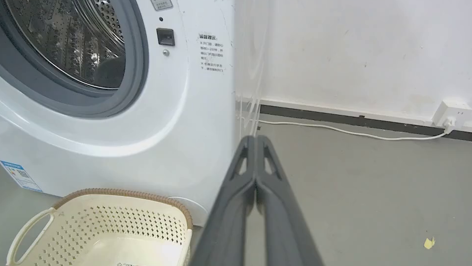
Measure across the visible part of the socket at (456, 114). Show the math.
Real size: about 11.6 cm
Opposite edges: (435, 112), (470, 116)
Size in pixels = sqrt((470 - 435)^2 + (116 - 112)^2) = 35 px
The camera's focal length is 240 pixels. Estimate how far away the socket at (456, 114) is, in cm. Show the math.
Distance = focal length * real size / size in pixels = 240 * 11.6 / 35 = 79.5 cm
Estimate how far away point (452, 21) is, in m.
0.69
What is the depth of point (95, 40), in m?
0.61
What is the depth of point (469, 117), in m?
0.85
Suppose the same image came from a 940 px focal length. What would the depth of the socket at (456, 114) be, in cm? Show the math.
Distance = focal length * real size / size in pixels = 940 * 11.6 / 35 = 311.5 cm
